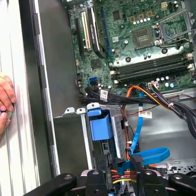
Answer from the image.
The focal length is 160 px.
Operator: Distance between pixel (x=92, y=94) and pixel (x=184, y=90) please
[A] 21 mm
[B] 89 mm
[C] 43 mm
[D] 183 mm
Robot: [D]
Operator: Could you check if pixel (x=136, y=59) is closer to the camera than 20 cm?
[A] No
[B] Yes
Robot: [A]
